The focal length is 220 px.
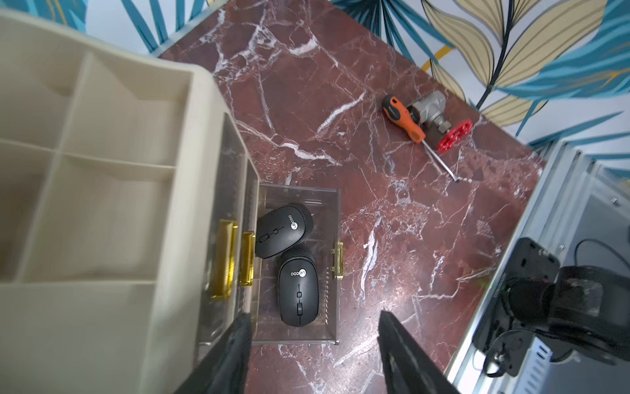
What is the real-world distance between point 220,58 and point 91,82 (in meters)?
0.382

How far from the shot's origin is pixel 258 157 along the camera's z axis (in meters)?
0.389

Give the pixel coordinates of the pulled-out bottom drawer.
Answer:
(300, 194)

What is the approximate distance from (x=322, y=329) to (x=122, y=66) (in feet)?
1.156

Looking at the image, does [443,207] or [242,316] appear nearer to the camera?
[242,316]

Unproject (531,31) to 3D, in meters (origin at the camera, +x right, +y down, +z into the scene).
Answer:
(0.349, -0.248, 0.354)

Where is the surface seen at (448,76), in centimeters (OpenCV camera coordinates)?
(30.0, -25.0, 49.2)

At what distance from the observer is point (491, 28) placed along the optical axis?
0.384 m

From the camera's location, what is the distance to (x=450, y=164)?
41.7 cm

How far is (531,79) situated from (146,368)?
61.8 centimetres

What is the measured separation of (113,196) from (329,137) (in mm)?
333

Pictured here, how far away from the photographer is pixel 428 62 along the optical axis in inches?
19.73

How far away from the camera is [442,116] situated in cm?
39.8

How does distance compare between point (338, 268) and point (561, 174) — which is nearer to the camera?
point (338, 268)

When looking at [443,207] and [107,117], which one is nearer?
[107,117]

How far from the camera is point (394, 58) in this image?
0.465 m

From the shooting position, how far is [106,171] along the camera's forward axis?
4.69 inches

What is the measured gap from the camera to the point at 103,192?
122 millimetres
